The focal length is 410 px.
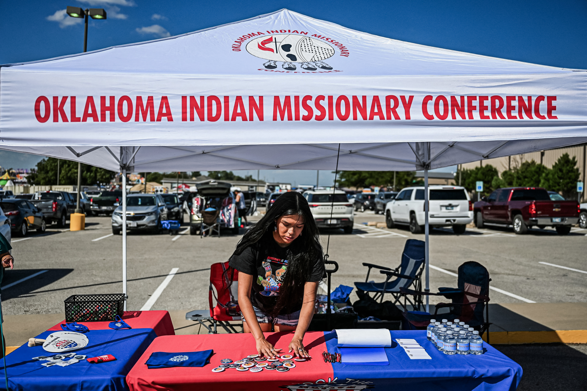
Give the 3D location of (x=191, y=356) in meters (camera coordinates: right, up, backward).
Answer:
(-0.62, -0.97, -2.49)

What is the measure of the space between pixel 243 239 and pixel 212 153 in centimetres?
258

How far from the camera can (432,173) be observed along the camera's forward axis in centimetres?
7738

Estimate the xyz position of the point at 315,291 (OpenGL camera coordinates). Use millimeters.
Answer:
(164, -714, -3035)

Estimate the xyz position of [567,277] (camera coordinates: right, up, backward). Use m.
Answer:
(5.82, -1.73, -8.72)

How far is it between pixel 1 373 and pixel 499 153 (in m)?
5.29

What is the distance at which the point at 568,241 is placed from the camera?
1459 centimetres

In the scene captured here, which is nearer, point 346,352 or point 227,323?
point 346,352

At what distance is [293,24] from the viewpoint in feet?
12.8

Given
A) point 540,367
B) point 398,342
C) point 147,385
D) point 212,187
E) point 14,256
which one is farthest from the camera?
point 212,187

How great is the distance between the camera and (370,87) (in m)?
3.04

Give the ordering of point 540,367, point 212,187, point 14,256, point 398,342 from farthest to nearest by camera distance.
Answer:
point 212,187, point 14,256, point 540,367, point 398,342

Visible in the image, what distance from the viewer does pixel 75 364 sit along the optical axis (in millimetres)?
2396

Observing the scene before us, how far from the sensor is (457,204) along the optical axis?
53.3 ft

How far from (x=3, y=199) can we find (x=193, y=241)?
7.55m

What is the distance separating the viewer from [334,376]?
2.28 m

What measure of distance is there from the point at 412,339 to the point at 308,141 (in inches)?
61.8

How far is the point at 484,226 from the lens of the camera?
829 inches

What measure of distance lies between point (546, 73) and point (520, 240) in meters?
13.6

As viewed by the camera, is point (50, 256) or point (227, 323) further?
point (50, 256)

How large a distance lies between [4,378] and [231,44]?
2.93m

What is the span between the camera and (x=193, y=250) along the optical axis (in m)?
12.4

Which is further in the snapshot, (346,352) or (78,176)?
(78,176)
